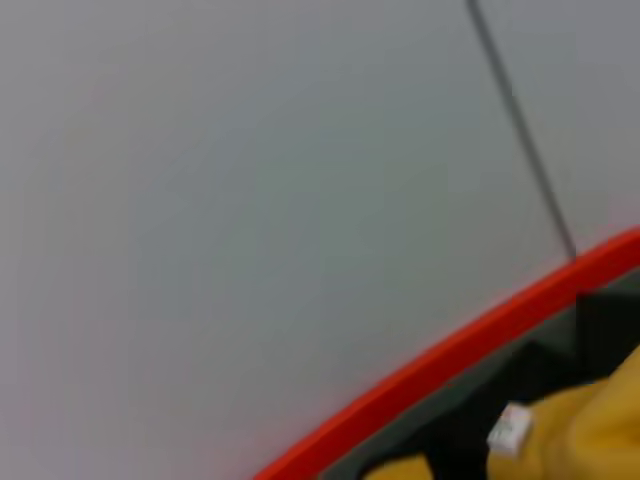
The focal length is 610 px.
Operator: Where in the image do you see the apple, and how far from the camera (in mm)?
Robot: I don't see any apple in this image.
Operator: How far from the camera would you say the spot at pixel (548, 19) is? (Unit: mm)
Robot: about 454mm
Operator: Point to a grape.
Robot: I can't find the grape in this picture.
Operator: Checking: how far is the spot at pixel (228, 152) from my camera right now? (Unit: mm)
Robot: about 399mm
